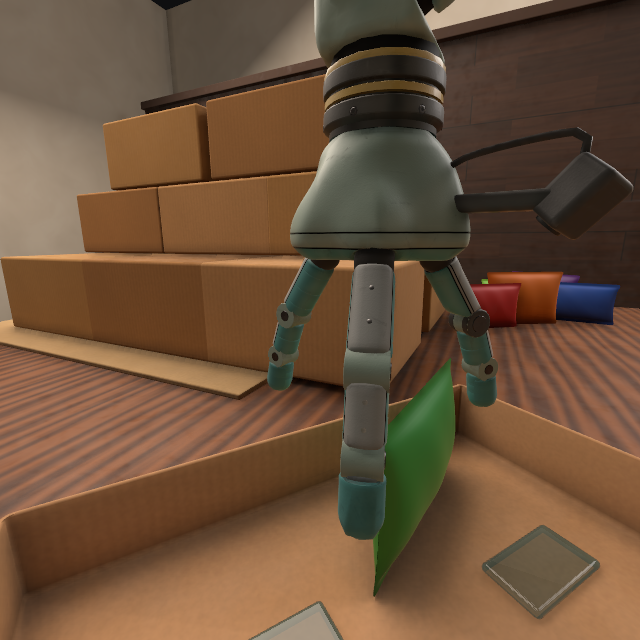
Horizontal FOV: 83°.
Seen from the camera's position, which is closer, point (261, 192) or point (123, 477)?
point (123, 477)

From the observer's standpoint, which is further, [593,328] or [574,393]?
[593,328]

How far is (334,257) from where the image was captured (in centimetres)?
17.5

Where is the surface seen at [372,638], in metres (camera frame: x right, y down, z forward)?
(0.037, 0.223, 0.252)

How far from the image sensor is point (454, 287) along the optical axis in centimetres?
20.9

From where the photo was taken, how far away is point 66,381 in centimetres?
73.2

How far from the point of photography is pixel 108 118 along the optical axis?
8.790ft

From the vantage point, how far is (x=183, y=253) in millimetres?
1089

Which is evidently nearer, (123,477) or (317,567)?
(317,567)

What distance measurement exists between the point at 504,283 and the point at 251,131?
2.785 feet

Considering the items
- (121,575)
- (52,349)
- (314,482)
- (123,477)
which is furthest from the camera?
(52,349)

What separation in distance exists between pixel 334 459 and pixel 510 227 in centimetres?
178.0

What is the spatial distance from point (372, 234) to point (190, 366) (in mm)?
709

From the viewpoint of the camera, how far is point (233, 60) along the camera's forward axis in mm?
2850

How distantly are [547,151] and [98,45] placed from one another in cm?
302.2

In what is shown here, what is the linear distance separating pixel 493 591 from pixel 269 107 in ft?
3.215

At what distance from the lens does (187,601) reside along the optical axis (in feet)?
0.915

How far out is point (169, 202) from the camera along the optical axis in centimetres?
106.7

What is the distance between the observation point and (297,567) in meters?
0.307

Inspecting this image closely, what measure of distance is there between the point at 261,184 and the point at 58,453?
2.335 ft

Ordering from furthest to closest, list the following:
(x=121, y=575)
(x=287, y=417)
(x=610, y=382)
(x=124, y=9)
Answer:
(x=124, y=9)
(x=610, y=382)
(x=287, y=417)
(x=121, y=575)

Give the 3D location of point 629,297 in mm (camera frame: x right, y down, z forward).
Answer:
(1414, -103, 1645)

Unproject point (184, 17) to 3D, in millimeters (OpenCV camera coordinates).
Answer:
(-1115, -2490, 2965)
